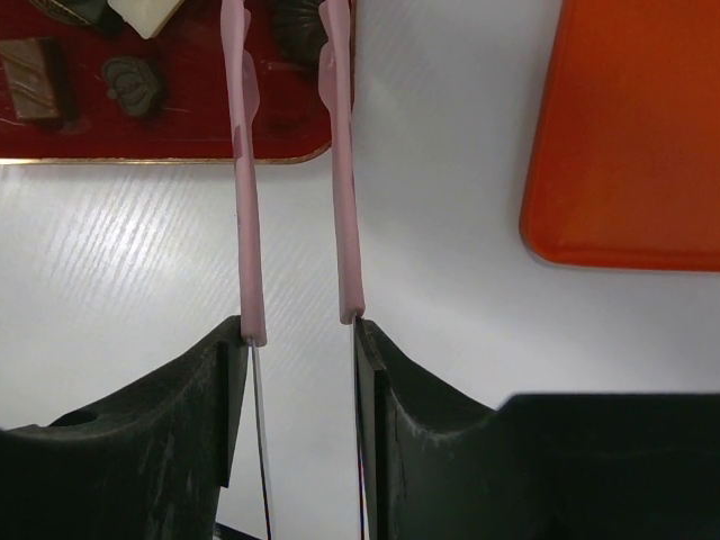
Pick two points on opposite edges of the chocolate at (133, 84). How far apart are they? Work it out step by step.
Real span: about 2.1 cm
Edge pixels: (118, 100), (153, 65)
Span in the image = sqrt((153 - 118)^2 + (100 - 65)^2) = 49 px
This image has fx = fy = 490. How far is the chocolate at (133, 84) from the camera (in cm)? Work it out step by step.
Depth = focal length * real span / span in the image = 490 * 2.1 / 49 = 21.0 cm
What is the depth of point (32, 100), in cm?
20.8
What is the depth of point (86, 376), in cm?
27.4
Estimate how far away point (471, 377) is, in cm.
29.3
